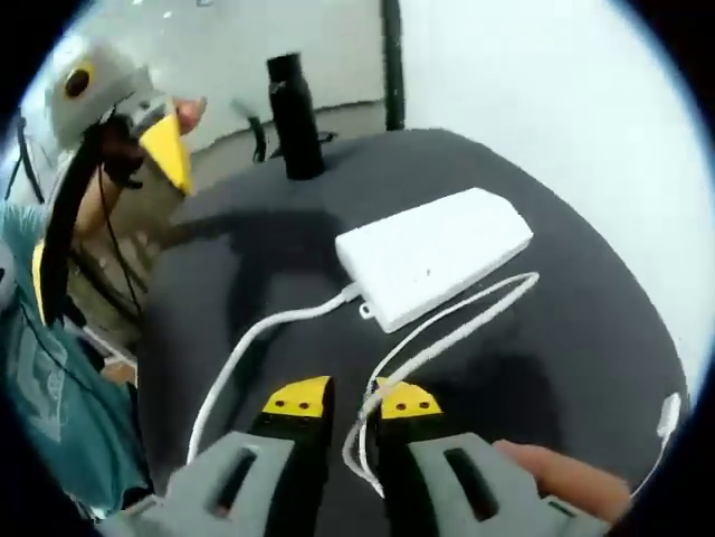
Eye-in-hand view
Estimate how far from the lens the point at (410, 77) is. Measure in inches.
Roughly 21.0 inches.

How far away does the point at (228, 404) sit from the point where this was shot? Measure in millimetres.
Roughly 149 millimetres.

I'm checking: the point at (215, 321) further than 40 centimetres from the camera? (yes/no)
No.

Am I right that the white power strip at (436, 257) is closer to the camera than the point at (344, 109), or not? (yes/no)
Yes.

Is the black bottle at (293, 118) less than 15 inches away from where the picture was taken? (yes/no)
Yes.

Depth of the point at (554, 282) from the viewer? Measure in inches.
Roughly 7.7 inches.

